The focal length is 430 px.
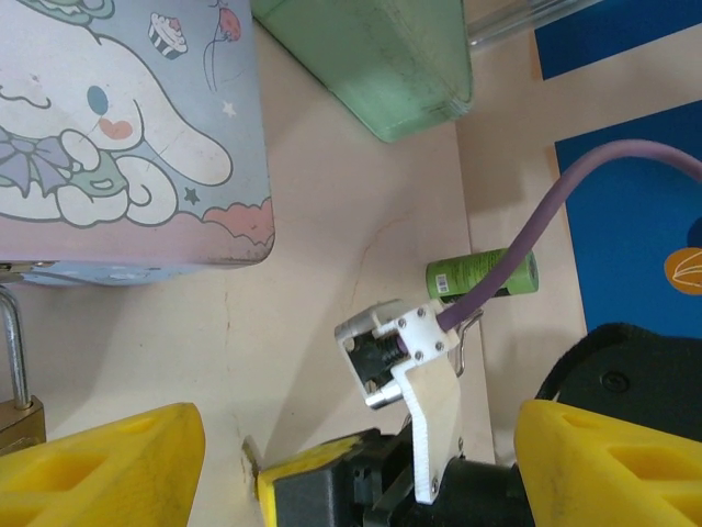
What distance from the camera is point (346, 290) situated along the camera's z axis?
1.115ft

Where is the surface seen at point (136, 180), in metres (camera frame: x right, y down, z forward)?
(-0.064, -0.024, 0.126)

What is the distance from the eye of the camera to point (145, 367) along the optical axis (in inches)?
7.62

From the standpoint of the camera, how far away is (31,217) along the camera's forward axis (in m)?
0.101

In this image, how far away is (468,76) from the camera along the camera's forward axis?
0.419 m

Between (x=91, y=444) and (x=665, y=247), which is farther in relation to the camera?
(x=665, y=247)

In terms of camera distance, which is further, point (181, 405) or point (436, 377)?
point (436, 377)

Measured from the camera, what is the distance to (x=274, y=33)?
1.014 feet

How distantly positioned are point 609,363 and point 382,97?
0.306m

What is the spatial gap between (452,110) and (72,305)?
0.333 meters

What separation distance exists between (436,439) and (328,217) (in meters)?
0.202

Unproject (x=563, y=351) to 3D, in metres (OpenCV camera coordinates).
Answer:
(0.304, 0.131, 0.618)

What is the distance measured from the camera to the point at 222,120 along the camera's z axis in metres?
0.158

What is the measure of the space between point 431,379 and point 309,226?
16.7 centimetres

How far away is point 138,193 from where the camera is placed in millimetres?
126

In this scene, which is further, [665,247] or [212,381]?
[665,247]

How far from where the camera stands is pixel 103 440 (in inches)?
2.90

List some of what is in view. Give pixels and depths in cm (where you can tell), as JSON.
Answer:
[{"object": "brass padlock", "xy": [15, 422]}, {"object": "pastel blue cartoon box", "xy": [121, 121], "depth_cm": 12.5}]
